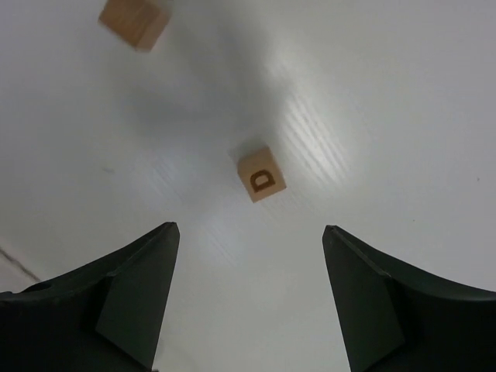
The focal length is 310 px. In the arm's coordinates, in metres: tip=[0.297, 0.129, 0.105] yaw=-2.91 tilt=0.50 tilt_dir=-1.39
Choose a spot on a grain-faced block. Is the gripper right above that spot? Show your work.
Grain-faced block: pixel (259, 170)
Going straight down, the gripper lands at: (245, 174)
Error right in the picture ~ 0.011 m
Error up in the picture ~ 0.004 m
Picture right, in the arm's axes = (cos(yaw), sin(yaw)) = (cos(-2.91), sin(-2.91)) = (-0.973, -0.230)
Picture up, in the arm's axes = (-sin(yaw), cos(yaw)) = (0.230, -0.973)
Move = error right * picture right + error up * picture up = 0.011 * (-0.973, -0.230) + 0.004 * (0.230, -0.973) = (-0.010, -0.006) m
New position = tip + move = (0.297, 0.129) + (-0.010, -0.006) = (0.287, 0.123) m
Length of the move = sqrt((-0.010)**2 + (-0.006)**2) = 0.012 m
Lined up (within 0.02 m)? 0.012 < 0.02, so yes
